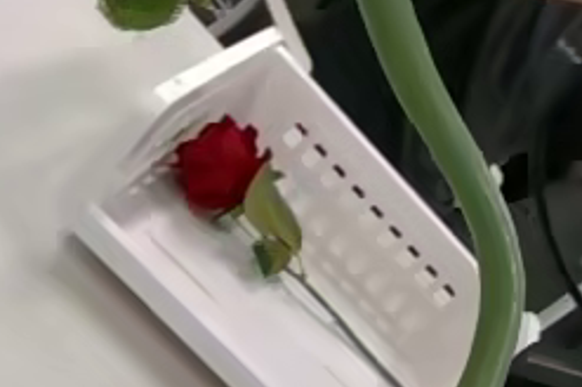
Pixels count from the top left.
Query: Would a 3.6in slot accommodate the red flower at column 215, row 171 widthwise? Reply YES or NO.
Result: YES
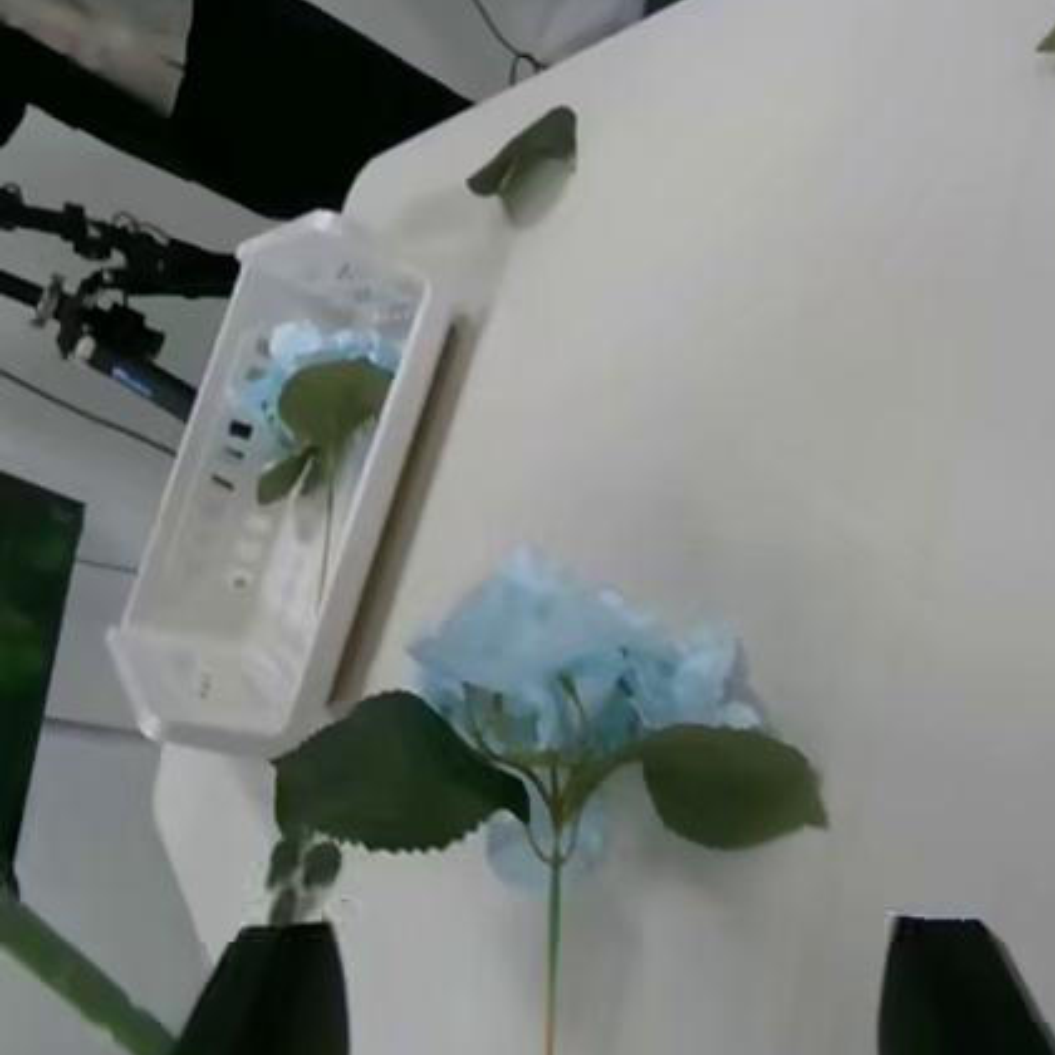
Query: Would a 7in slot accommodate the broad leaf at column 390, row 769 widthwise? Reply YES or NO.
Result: YES
